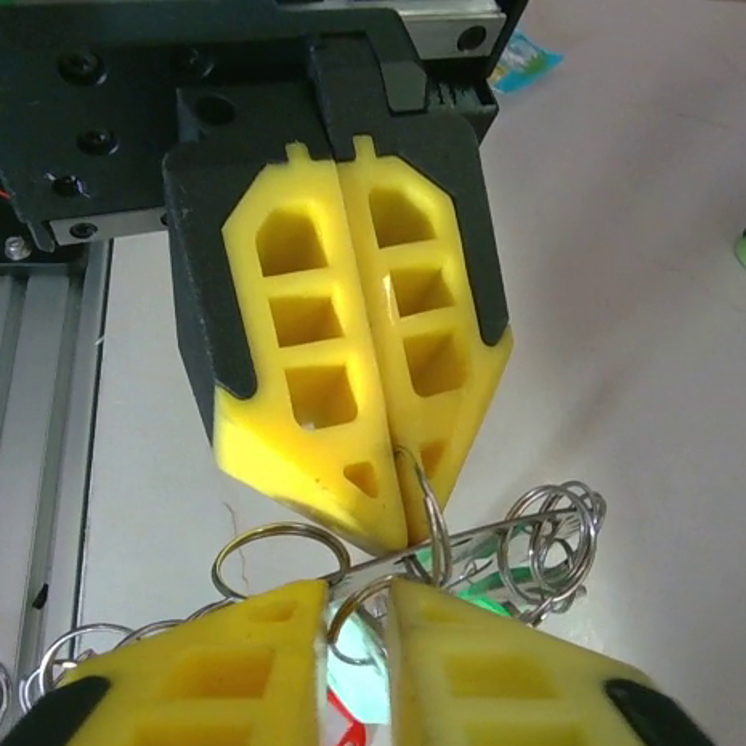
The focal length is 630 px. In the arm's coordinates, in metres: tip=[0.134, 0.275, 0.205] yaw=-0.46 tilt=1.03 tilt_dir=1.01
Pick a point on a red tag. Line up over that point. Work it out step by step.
Red tag: at (350, 741)
Going straight down, the gripper lands at: (281, 711)
Error right in the picture ~ 0.028 m
Error up in the picture ~ -0.011 m
Picture right, in the arm's axes = (cos(yaw), sin(yaw)) = (cos(-0.46), sin(-0.46)) = (0.896, -0.444)
Picture up, in the arm's axes = (-sin(yaw), cos(yaw)) = (0.444, 0.896)
Move = error right * picture right + error up * picture up = 0.028 * (0.896, -0.444) + (-0.011) * (0.444, 0.896) = (0.020, -0.022) m
Target = tip + move = (0.134, 0.275) + (0.020, -0.022) = (0.154, 0.253) m
Length of the move = sqrt(0.020**2 + (-0.022)**2) = 0.030 m
Lined up to begin with (within 0.02 m)? 0.030 >= 0.02, so no
